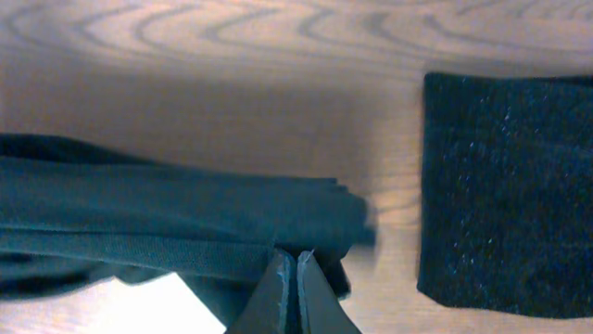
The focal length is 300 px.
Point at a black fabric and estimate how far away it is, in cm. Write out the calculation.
Position in the image: (507, 256)
Edges: (505, 311), (512, 80)
Span in pixels = sqrt((512 - 505)^2 + (311 - 80)^2) = 231 px
True span ≈ 24.6 cm
Depth = focal length * true span / span in pixels = 300 * 24.6 / 231 = 31.9 cm
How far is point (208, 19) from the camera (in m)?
0.425
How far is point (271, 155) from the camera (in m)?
0.396
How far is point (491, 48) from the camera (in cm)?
39.3
